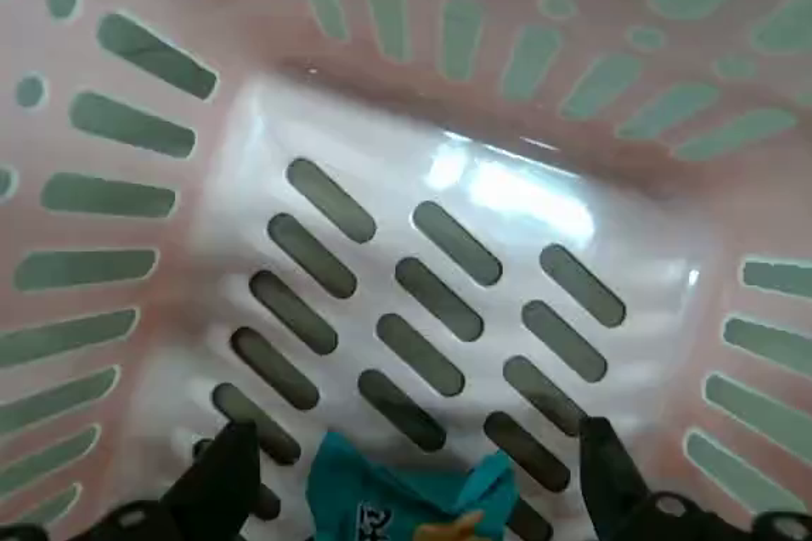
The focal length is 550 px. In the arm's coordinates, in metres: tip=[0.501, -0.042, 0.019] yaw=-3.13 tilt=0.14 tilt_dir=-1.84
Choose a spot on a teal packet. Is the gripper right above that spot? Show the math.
Teal packet: at (411, 504)
Where the gripper would land: (424, 407)
Gap right in the picture ~ -0.003 m
Gap up in the picture ~ -0.014 m
Picture right, in the arm's axes = (cos(yaw), sin(yaw)) = (cos(-3.13), sin(-3.13)) = (-1.000, -0.012)
Picture up, in the arm's axes = (-sin(yaw), cos(yaw)) = (0.012, -1.000)
Move = gap right * picture right + gap up * picture up = -0.003 * (-1.000, -0.012) + (-0.014) * (0.012, -1.000) = (0.003, 0.014) m
Goal = tip + move = (0.501, -0.042) + (0.003, 0.014) = (0.504, -0.028) m
Distance to move = sqrt(0.003**2 + 0.014**2) = 0.014 m
Lined up (within 0.02 m)? 0.014 < 0.02, so yes
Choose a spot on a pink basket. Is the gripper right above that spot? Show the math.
Pink basket: at (466, 180)
Where the gripper would land: (424, 407)
Gap right in the picture ~ 0.013 m
Gap up in the picture ~ 0.071 m
Picture right, in the arm's axes = (cos(yaw), sin(yaw)) = (cos(-3.13), sin(-3.13)) = (-1.000, -0.012)
Picture up, in the arm's axes = (-sin(yaw), cos(yaw)) = (0.012, -1.000)
Move = gap right * picture right + gap up * picture up = 0.013 * (-1.000, -0.012) + 0.071 * (0.012, -1.000) = (-0.012, -0.071) m
Goal = tip + move = (0.501, -0.042) + (-0.012, -0.071) = (0.489, -0.113) m
Distance to move = sqrt((-0.012)**2 + (-0.071)**2) = 0.072 m
Lined up (within 0.02 m)? 0.072 >= 0.02, so no
